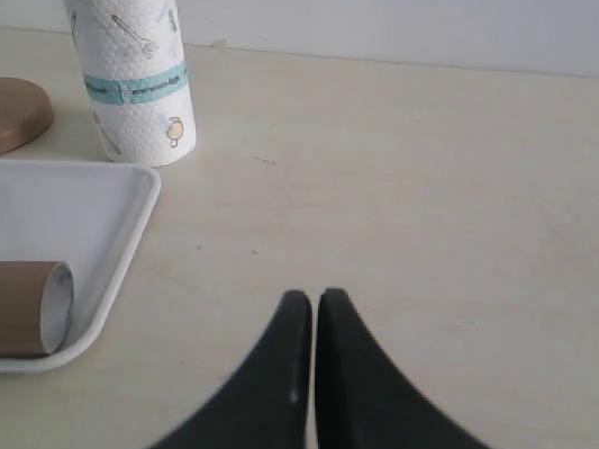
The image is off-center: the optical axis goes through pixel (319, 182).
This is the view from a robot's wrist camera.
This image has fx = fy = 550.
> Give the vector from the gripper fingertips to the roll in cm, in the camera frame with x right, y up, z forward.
(-13.7, 13.0, 28.8)
